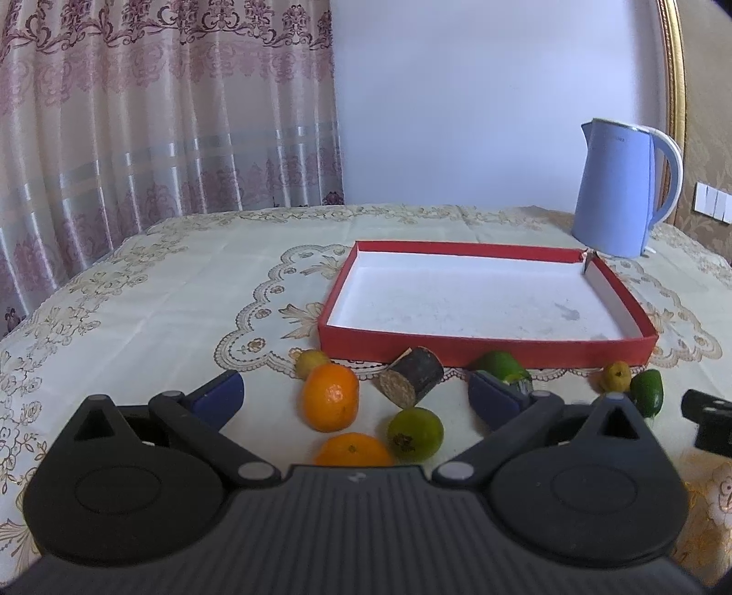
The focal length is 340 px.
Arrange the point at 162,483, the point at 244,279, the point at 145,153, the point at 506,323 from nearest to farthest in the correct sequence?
the point at 162,483 < the point at 506,323 < the point at 244,279 < the point at 145,153

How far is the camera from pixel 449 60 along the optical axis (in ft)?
3.108

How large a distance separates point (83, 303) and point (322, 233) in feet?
1.298

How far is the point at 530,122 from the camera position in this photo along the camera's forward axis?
0.925 m

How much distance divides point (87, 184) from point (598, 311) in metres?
0.972

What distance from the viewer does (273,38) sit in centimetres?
96.6

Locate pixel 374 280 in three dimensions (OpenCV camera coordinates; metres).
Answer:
(0.020, -0.011, 0.395)

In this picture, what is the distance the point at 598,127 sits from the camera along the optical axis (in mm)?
414

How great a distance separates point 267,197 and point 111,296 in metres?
0.773

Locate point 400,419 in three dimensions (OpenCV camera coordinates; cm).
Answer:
(2.5, 7.6, 18.8)

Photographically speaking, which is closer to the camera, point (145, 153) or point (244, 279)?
point (244, 279)

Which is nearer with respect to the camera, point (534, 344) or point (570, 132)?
point (534, 344)

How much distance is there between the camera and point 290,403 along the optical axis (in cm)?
23.6

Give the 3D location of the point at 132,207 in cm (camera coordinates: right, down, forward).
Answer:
(-61.0, -22.5, 76.3)

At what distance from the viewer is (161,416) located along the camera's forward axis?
7.7 cm

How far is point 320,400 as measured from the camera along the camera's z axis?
0.649ft

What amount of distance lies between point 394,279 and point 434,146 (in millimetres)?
923

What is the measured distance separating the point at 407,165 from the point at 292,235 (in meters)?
0.818

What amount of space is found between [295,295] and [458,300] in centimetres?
17.7

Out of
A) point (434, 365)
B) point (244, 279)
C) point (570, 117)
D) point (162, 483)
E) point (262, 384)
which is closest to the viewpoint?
point (162, 483)

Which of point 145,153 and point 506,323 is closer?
point 506,323

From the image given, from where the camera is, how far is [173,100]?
71.9 centimetres

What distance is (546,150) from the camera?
945 millimetres
